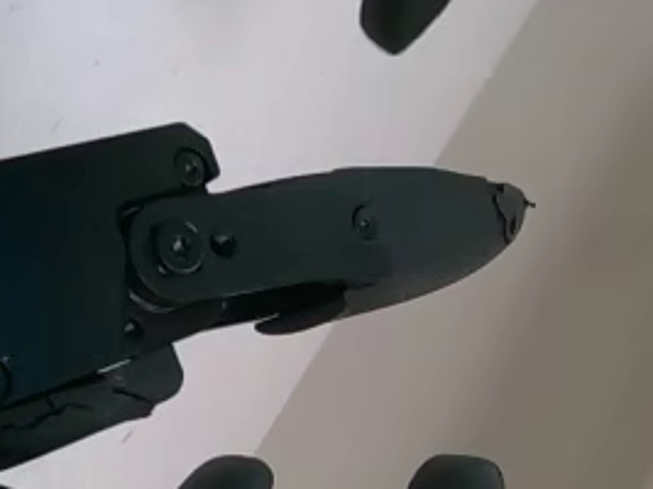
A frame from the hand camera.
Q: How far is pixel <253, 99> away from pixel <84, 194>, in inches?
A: 13.8 in
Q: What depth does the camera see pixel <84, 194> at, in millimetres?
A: 88 mm
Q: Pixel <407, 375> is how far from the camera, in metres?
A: 0.684 m
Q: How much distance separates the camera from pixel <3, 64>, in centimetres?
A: 27.9 cm
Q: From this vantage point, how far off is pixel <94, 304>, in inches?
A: 3.4 in
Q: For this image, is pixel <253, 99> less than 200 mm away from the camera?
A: nope
